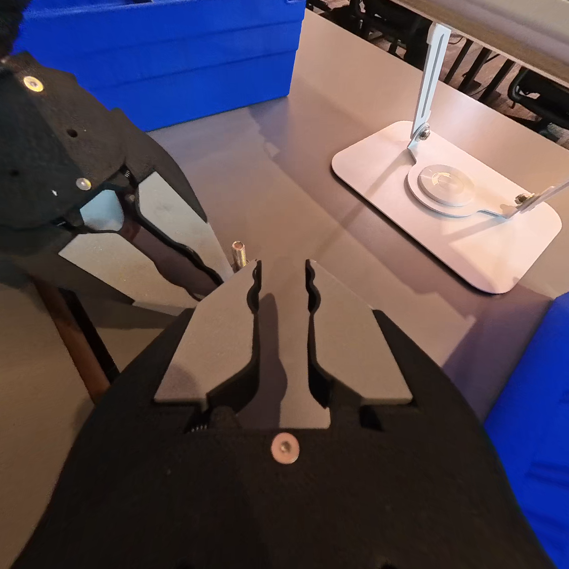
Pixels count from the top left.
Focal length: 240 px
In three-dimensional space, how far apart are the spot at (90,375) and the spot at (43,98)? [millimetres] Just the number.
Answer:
159
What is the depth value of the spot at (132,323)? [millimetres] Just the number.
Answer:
184
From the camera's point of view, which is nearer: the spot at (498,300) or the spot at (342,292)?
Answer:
spot at (342,292)
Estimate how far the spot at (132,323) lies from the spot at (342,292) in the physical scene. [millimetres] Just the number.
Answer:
165
